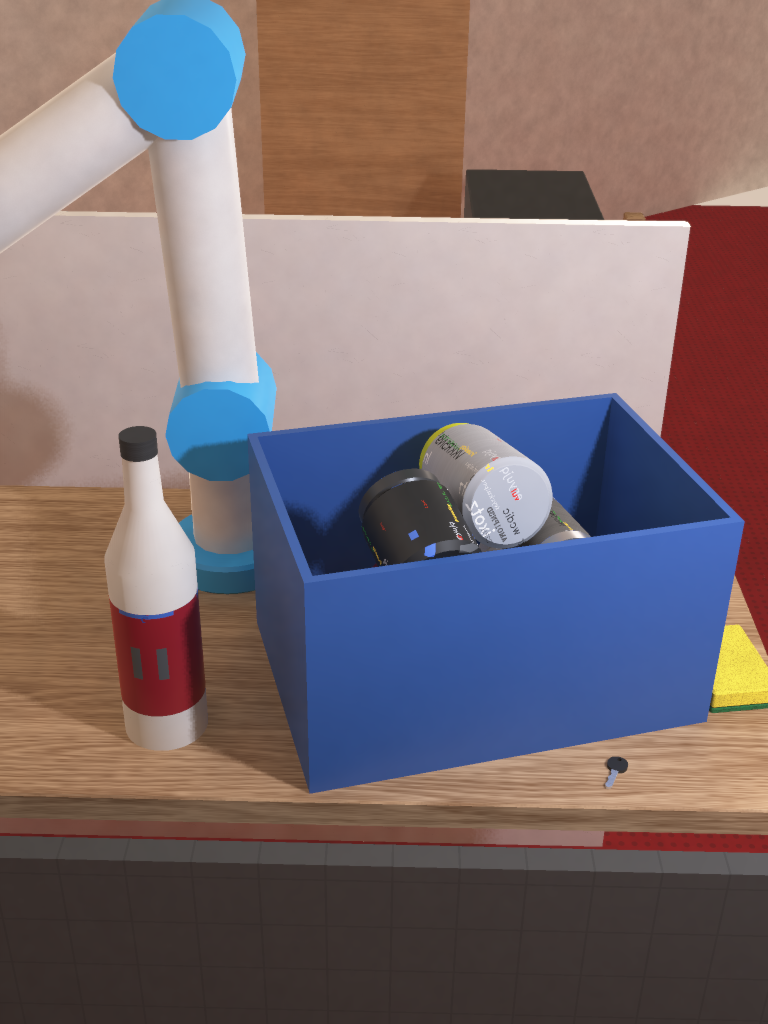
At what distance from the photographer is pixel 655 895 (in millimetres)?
840

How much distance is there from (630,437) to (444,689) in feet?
1.119

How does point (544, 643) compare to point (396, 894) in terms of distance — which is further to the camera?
point (544, 643)

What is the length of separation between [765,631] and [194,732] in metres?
2.012

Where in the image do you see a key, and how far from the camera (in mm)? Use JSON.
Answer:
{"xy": [615, 769], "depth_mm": 1091}

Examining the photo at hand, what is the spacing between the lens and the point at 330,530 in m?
1.238

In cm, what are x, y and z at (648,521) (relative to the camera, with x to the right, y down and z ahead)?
(25.8, 0.9, 120.1)

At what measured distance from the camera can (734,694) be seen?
115.5cm

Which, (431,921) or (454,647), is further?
(454,647)

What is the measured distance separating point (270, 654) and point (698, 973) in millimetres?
506

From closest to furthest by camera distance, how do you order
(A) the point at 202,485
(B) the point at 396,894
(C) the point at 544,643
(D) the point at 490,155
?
(B) the point at 396,894 → (C) the point at 544,643 → (A) the point at 202,485 → (D) the point at 490,155

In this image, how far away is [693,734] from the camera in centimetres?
113.8

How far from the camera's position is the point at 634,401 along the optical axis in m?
1.795

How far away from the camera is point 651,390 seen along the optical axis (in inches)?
70.28

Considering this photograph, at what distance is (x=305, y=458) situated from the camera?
1189mm

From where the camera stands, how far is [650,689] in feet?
3.649

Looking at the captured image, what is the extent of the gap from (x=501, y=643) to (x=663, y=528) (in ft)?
0.545

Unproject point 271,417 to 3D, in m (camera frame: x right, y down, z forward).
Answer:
(-0.115, -0.097, 1.262)
